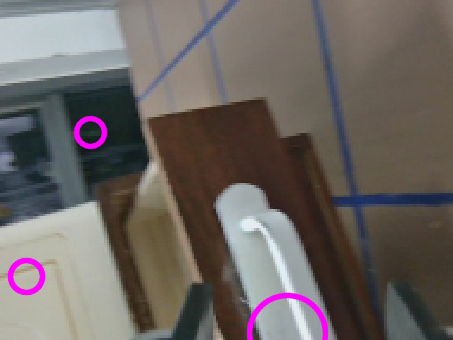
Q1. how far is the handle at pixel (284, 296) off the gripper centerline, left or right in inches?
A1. Best guess: 0.2 inches to the left.

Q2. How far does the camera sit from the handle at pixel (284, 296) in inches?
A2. About 8.5 inches.

